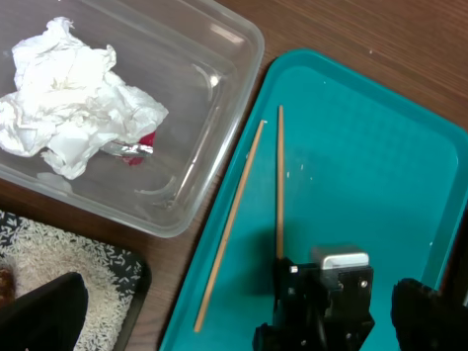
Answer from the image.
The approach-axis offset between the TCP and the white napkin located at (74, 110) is 19.8 centimeters.
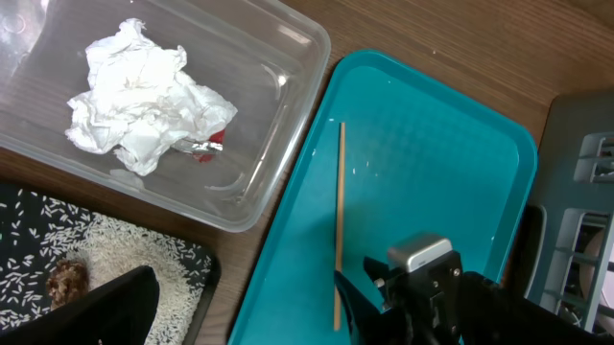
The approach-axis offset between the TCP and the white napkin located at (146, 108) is 19.8 centimeters.
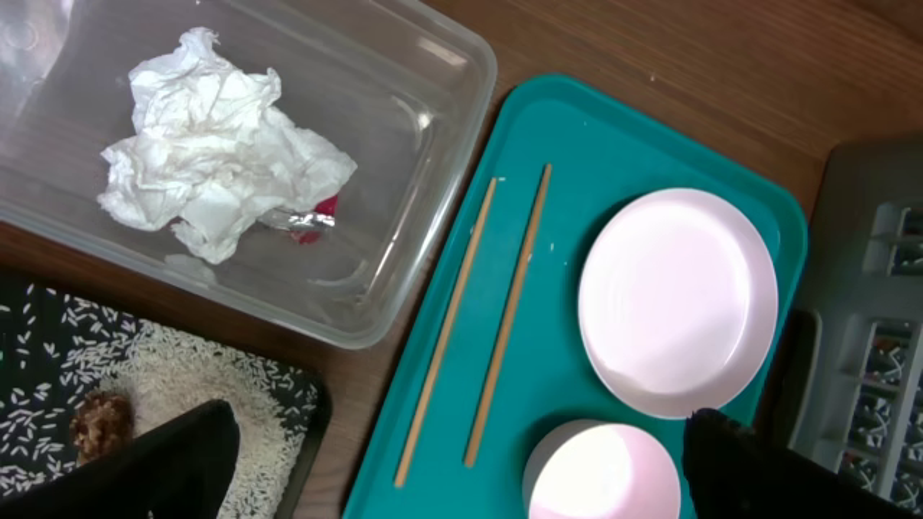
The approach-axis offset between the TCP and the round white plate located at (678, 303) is 26.8 centimeters.
